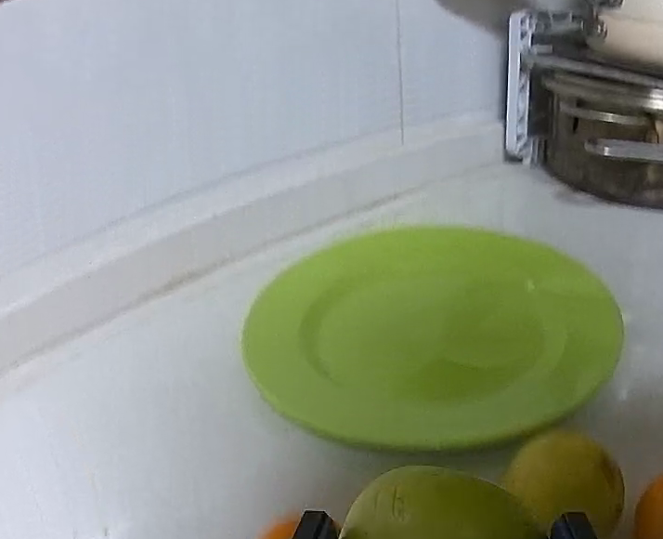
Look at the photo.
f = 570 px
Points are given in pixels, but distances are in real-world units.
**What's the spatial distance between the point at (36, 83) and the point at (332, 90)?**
~24.3 centimeters

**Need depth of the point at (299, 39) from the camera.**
The camera is 43.9 centimeters from the point at (299, 39).

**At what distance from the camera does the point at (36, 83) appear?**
It's 33.9 centimeters away.

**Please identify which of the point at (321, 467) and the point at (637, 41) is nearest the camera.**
I'd say the point at (321, 467).

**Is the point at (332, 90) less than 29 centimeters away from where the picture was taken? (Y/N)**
N

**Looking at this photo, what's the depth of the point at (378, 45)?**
The depth is 48.1 centimeters.

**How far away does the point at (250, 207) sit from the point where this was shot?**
Maybe 45.5 centimeters.

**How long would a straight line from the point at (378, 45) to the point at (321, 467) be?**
Around 37.0 centimeters.

